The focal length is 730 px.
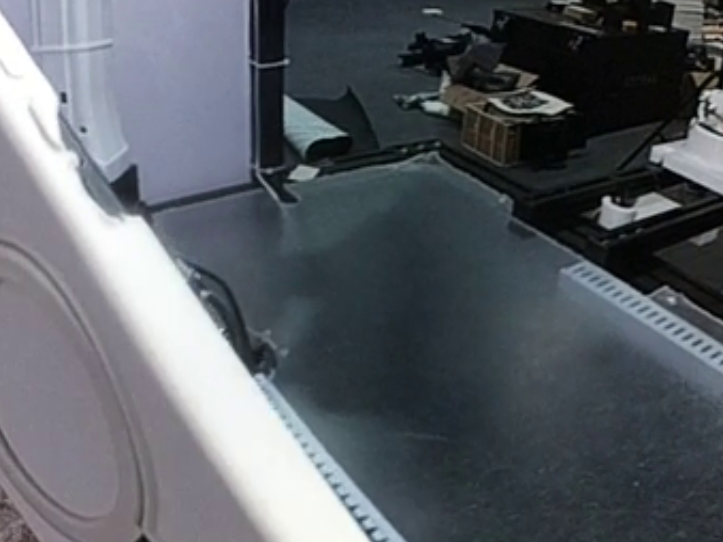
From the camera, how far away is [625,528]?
43.2 cm

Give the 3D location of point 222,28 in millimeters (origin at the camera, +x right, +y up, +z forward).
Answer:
(-152, 266, 767)

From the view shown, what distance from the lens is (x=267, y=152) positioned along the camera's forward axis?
85.4 cm

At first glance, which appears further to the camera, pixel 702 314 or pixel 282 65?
pixel 282 65

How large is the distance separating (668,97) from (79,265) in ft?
13.78

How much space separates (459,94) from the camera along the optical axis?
3.50 meters

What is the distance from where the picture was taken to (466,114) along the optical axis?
3.35 metres

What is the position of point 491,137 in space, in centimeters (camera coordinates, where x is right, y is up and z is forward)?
(57.7, 58.9, 317.5)

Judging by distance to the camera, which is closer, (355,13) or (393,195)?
(393,195)

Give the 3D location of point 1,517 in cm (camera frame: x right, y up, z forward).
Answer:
(-23.1, -15.9, 41.4)

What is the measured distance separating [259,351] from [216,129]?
1.114 ft

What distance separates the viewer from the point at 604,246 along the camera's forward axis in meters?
0.74

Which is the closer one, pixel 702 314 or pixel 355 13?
pixel 702 314

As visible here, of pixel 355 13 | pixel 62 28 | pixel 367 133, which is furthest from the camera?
pixel 355 13

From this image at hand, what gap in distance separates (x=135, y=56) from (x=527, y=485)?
572mm

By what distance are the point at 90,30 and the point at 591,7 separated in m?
3.96

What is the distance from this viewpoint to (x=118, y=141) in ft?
1.63

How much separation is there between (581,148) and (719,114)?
8.638 ft

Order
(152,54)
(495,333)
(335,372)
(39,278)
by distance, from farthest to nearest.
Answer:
(152,54) → (495,333) → (335,372) → (39,278)

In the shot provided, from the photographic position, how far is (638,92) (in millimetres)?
3631

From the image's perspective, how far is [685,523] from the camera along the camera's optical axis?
432mm

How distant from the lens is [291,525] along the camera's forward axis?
8.8 cm

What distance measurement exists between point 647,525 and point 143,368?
43.0 cm
